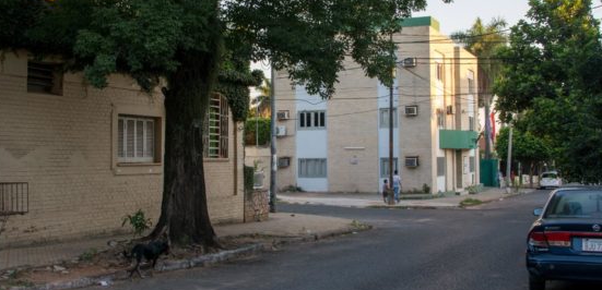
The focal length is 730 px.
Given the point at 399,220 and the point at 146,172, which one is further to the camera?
the point at 399,220

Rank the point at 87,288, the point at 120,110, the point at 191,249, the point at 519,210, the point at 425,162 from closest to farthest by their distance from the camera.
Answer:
the point at 87,288 → the point at 191,249 → the point at 120,110 → the point at 519,210 → the point at 425,162

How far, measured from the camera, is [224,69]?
20443mm

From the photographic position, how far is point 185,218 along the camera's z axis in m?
14.0

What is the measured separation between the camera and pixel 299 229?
792 inches

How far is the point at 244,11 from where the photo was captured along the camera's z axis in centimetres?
1361

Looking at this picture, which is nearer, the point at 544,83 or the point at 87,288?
the point at 87,288

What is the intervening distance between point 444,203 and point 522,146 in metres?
27.7

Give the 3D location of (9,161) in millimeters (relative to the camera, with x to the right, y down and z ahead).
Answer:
(-5706, 327, 14303)

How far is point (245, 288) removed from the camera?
34.3 feet

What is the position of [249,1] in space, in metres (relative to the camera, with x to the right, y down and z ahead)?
(-1.00, -2.80, 14.04)

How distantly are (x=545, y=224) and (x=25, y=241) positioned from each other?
10.1m

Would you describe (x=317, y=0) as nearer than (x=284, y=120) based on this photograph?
Yes

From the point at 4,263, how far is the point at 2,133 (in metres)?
3.14

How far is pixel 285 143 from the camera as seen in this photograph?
46770 mm

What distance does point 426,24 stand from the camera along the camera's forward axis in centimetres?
4296

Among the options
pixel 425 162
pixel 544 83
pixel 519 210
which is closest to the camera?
pixel 544 83

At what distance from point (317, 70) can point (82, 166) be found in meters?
5.89

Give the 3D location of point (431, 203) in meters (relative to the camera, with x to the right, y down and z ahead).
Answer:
(6.58, 2.95, 36.76)

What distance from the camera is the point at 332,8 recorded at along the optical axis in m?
14.3

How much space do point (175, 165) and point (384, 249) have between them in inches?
195

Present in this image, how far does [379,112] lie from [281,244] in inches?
1103

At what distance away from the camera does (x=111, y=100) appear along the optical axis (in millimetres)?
17046
